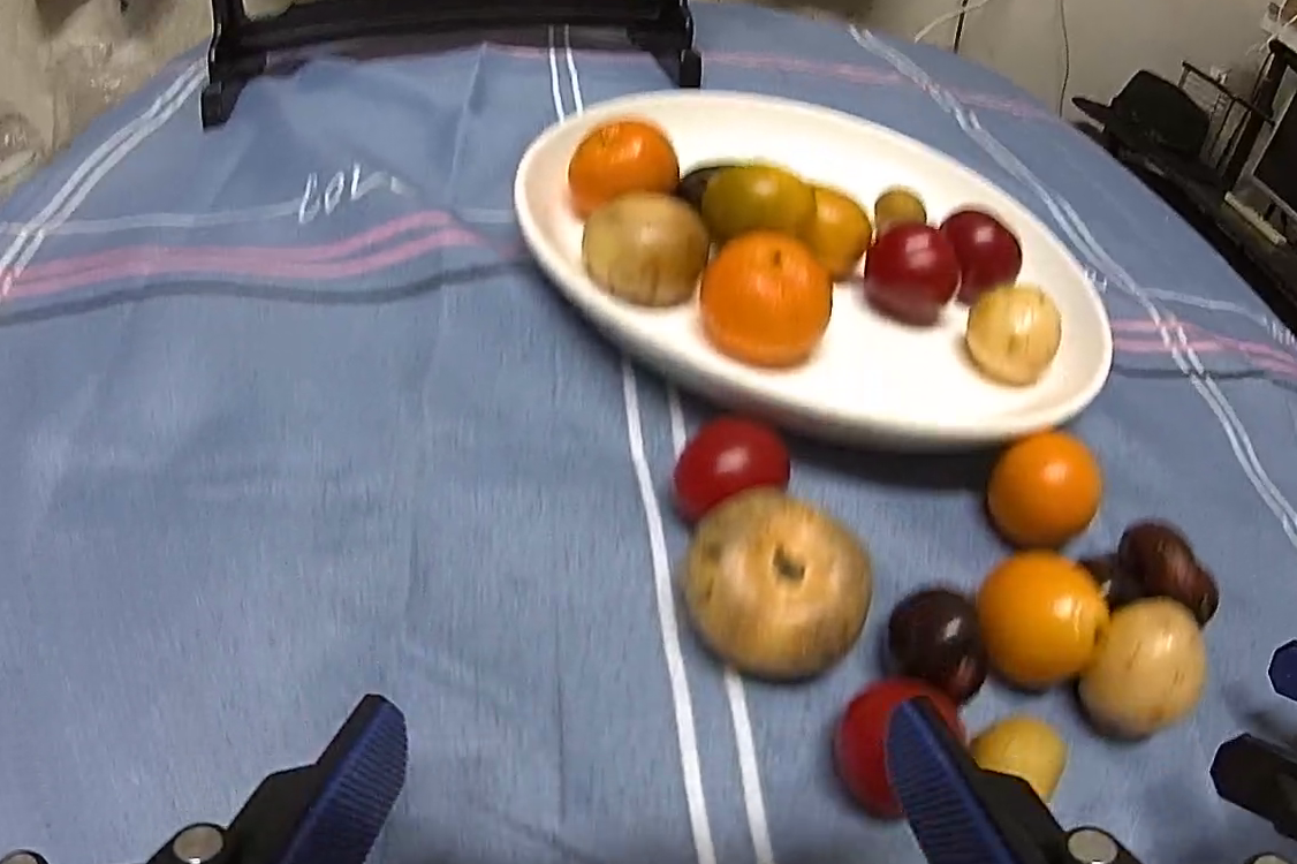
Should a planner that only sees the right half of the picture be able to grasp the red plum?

yes

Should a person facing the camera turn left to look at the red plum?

yes

